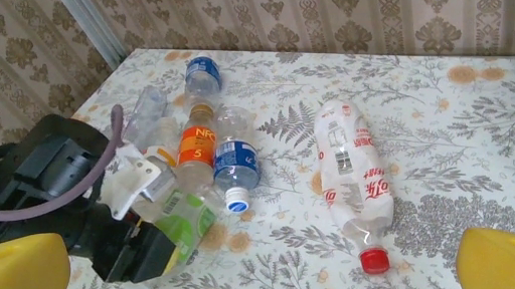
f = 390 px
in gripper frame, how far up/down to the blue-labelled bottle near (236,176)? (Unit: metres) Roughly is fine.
0.25 meters down.
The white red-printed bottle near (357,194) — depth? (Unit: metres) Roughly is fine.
Roughly 0.49 meters.
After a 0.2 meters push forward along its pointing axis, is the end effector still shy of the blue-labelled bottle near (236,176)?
yep
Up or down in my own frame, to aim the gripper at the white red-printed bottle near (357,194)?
Down.
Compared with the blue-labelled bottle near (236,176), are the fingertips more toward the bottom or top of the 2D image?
Bottom.
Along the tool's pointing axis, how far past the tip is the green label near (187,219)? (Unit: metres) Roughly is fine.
0.32 meters forward.
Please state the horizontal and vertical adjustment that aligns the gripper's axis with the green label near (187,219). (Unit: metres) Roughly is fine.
0.09 meters left / 0.28 meters down.
